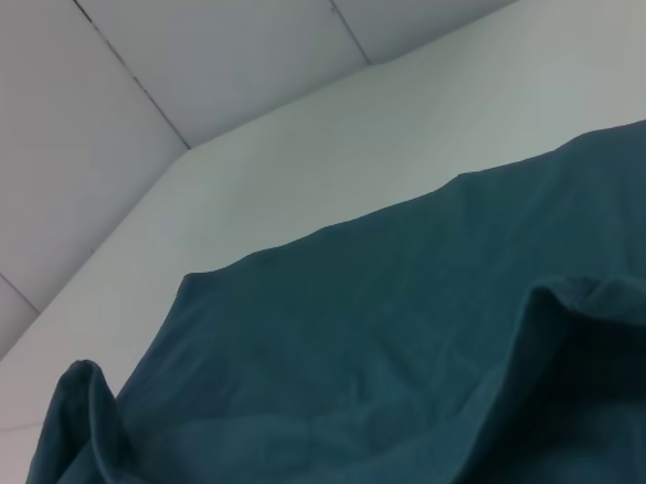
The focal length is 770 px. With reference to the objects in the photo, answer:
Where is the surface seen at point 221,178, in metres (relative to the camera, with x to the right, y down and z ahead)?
(-0.139, -0.087, 1.064)

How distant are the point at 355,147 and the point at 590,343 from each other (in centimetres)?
50.3

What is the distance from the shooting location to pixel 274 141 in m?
1.052

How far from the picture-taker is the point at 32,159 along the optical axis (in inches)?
44.17

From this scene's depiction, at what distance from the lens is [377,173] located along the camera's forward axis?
75.6 cm

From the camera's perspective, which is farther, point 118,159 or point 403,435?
point 118,159

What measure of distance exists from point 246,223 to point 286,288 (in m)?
0.214

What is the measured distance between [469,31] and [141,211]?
542 mm

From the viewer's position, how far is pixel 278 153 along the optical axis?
1001 mm

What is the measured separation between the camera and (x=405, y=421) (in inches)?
17.30

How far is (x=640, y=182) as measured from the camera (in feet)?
1.622

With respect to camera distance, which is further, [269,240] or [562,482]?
[269,240]

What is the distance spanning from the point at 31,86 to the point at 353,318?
781 mm

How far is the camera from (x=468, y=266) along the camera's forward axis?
0.531 m

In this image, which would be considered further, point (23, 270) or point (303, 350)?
point (23, 270)

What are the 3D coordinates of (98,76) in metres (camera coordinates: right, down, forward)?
(-0.352, -0.260, 1.231)

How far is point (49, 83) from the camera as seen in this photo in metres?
1.166

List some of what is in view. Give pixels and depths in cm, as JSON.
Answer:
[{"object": "seamed wall panels", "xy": [182, 41], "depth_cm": 118.9}]
